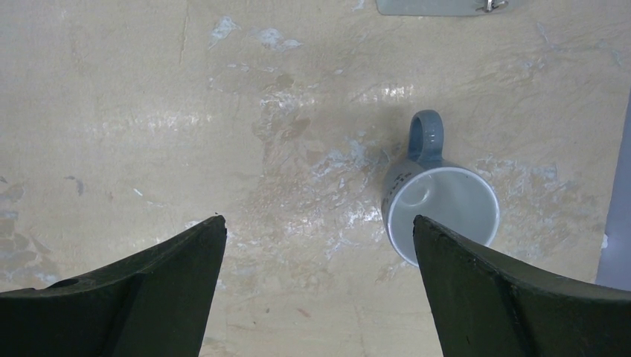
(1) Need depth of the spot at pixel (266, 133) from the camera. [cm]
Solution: 27.3 cm
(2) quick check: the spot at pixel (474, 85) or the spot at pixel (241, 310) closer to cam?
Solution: The spot at pixel (474, 85)
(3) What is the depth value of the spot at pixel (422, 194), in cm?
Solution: 28.1 cm
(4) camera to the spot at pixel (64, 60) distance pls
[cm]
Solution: 25.9 cm
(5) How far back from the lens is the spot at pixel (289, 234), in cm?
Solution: 29.8 cm
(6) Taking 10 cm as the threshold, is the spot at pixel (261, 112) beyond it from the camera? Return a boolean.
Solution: True
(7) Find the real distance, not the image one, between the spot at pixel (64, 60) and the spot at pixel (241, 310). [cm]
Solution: 26.9 cm
